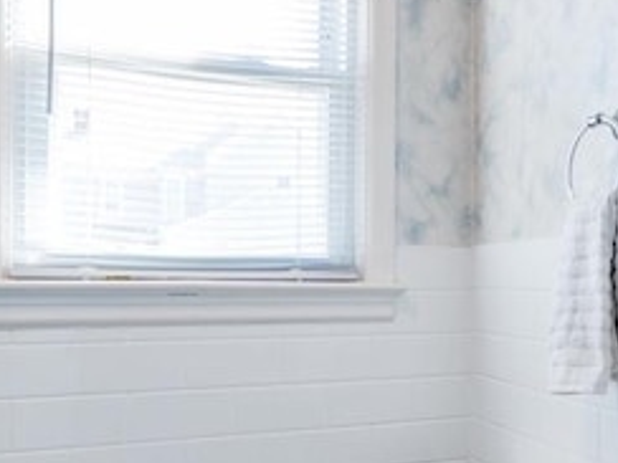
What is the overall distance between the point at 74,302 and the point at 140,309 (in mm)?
123

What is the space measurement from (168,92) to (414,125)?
555 millimetres

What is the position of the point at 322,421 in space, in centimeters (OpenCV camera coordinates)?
(4, 43, 162)

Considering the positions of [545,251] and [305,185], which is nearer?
[545,251]

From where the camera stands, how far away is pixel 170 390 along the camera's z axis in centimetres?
155

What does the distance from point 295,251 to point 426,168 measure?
377mm

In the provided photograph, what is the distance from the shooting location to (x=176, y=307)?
1.56 m

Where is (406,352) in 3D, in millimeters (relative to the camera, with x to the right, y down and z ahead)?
(239, 292, 1678)

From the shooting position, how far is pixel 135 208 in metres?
1.59

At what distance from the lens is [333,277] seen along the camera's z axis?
167cm

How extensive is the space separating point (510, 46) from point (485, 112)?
17 cm

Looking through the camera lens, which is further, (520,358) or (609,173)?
(520,358)

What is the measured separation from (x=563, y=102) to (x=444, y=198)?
16.5 inches

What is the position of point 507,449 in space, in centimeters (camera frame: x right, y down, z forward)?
(45, 49, 153)

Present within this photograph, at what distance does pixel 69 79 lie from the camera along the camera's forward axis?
1.58 m

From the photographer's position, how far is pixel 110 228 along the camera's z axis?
1577 millimetres

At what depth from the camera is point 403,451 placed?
5.45ft

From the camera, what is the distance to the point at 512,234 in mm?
1556

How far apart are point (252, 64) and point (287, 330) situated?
0.60 m

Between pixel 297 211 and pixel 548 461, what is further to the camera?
pixel 297 211

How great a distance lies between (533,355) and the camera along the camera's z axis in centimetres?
145
